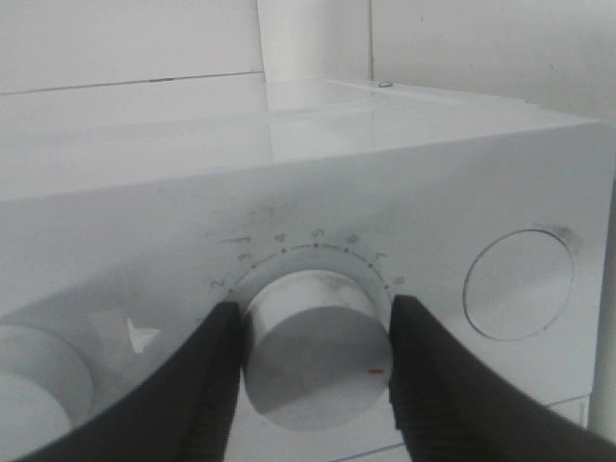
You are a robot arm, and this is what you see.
The round button at (521, 285) measures 35 mm across.
